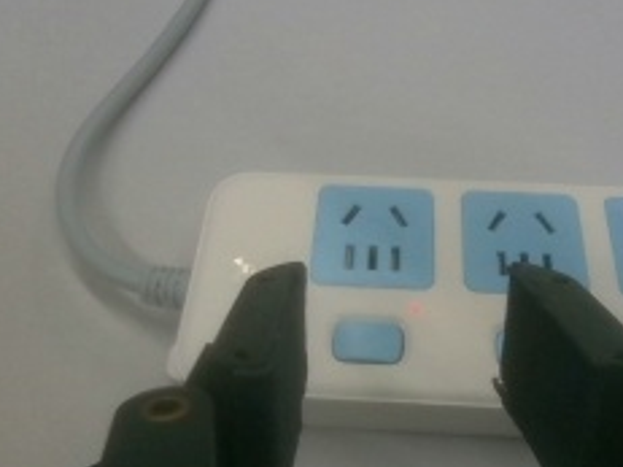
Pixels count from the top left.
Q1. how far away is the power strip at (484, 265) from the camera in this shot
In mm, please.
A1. around 159 mm

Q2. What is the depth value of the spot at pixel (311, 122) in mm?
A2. around 234 mm

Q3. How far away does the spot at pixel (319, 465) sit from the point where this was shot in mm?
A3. around 163 mm

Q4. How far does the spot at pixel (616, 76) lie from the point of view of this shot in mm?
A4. around 238 mm

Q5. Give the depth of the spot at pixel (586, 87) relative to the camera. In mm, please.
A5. around 235 mm

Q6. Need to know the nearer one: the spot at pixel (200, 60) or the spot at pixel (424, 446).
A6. the spot at pixel (424, 446)

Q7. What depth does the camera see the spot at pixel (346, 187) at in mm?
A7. around 178 mm

